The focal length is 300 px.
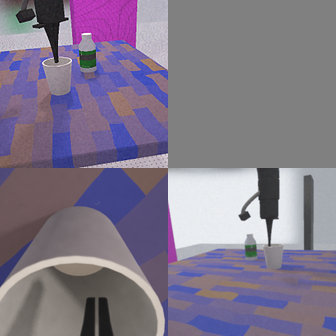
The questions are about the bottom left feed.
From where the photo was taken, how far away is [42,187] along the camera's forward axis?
18.4 centimetres

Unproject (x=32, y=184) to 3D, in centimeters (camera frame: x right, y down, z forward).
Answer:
(-3.1, -4.1, 18.3)

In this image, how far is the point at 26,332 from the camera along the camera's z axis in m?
0.155

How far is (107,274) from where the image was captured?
199 millimetres

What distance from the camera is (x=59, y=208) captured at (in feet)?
0.626

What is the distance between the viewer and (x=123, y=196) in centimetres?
18.7

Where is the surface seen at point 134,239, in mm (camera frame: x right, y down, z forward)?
(34, -8, 202)

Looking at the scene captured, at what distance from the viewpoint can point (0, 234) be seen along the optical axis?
0.199 metres

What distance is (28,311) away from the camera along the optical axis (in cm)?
16.4

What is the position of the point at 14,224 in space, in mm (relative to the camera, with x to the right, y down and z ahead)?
(-45, -18, 196)

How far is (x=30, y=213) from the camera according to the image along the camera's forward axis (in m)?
0.192

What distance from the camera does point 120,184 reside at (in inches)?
7.21
